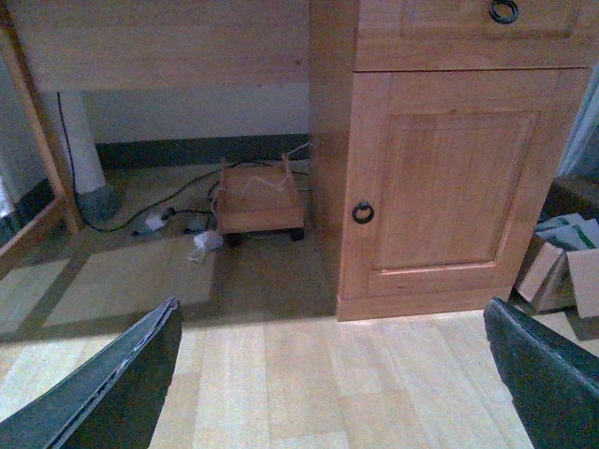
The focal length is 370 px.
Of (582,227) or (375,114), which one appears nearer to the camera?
(375,114)

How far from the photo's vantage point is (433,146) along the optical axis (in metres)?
0.66

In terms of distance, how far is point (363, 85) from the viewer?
58.3 cm

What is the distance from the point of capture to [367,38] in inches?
21.92

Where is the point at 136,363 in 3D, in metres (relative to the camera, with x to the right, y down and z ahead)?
(-0.034, 0.028, 0.076)

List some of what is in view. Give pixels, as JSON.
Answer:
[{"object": "small wheeled wooden stand", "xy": [260, 198]}]

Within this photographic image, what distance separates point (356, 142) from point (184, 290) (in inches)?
23.29

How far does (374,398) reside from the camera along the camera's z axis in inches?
26.85

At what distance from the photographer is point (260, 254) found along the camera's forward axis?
1.10 m

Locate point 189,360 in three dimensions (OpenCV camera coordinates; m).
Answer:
(-0.226, 0.270, 0.762)

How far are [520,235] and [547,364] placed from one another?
2.579 ft

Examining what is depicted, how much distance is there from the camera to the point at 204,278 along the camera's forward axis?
1.00m

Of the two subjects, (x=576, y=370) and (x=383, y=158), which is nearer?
(x=576, y=370)

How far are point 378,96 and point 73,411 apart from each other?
23.98 inches

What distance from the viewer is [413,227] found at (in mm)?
732

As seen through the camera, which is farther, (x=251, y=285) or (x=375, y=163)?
(x=251, y=285)

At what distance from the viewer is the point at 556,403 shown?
76mm

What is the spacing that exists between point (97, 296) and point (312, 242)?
0.60 metres
